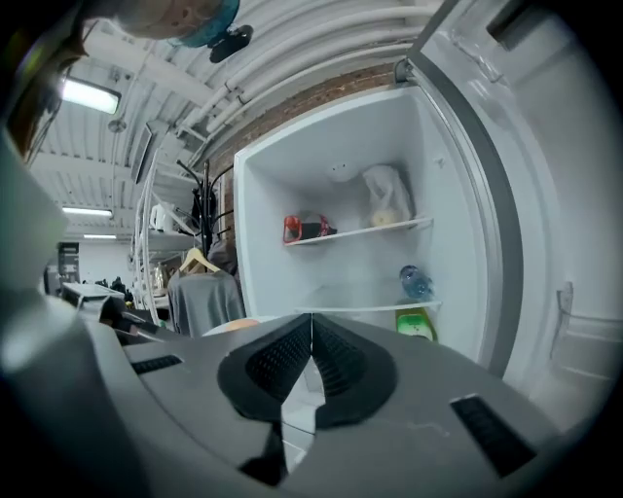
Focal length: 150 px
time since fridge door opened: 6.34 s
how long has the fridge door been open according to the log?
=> It's been open for 6.34 s.
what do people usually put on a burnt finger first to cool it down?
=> Cool running water
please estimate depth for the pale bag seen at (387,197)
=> Approx. 15.8in.
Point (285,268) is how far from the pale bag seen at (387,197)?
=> Approx. 14.8in.
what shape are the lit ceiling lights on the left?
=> They're long rectangles.
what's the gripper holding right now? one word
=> Nothing
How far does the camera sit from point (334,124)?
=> Approx. 9.8in.
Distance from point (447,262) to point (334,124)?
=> Approx. 14.6in.
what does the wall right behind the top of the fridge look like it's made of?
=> It looks like it's made of brick.
